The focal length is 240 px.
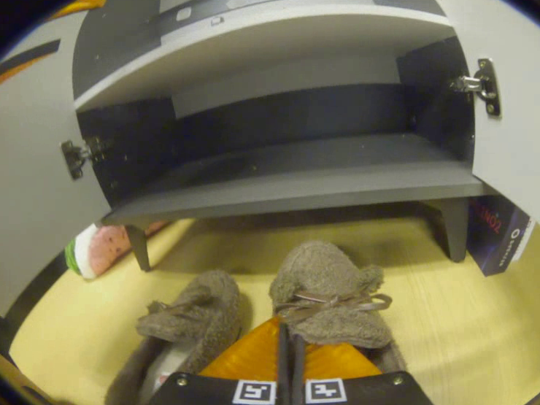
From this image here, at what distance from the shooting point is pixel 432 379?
0.10 metres

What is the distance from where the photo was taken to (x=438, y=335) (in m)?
0.14

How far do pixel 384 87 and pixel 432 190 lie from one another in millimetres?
335

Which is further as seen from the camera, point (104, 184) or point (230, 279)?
point (104, 184)

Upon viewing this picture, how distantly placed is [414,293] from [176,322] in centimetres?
23.7

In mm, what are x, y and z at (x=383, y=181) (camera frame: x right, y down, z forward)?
(103, -24, 195)

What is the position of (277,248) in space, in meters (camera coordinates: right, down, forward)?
(0.011, 0.077, 0.339)

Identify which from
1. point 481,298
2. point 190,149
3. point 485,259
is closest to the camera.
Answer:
point 481,298

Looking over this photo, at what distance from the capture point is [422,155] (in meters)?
0.24

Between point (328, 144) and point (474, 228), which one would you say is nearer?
point (474, 228)

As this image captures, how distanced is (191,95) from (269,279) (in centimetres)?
46.8

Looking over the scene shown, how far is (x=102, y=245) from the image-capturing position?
358 millimetres

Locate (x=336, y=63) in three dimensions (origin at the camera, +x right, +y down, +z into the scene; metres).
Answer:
(0.120, -0.315, 0.374)

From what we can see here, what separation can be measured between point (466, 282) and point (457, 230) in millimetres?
72

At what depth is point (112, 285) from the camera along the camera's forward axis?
332 millimetres

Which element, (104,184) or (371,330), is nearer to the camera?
(371,330)

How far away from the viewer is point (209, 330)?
0.522 ft

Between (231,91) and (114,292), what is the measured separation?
1.617ft

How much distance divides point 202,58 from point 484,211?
40.0 cm

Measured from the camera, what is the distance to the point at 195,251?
0.38m

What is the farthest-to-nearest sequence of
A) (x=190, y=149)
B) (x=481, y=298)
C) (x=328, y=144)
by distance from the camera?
(x=190, y=149), (x=328, y=144), (x=481, y=298)

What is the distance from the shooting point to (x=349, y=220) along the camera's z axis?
36.2cm

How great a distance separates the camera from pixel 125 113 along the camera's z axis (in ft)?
1.10
